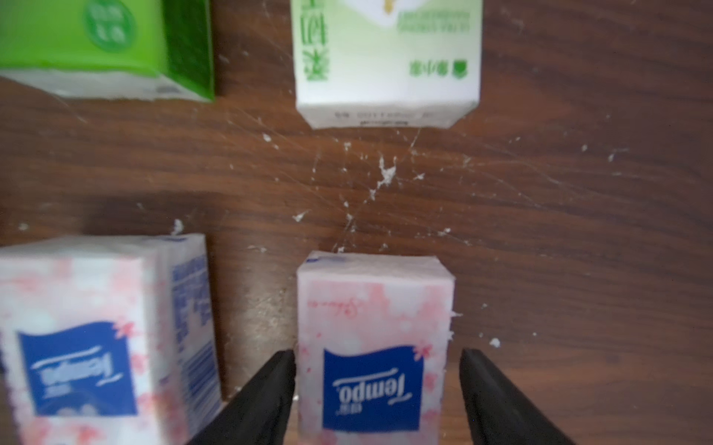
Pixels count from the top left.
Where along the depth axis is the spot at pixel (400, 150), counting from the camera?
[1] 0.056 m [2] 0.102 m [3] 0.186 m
[2]

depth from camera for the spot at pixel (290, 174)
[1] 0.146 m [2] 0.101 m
[2]

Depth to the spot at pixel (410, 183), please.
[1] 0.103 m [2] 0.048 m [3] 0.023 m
[1]

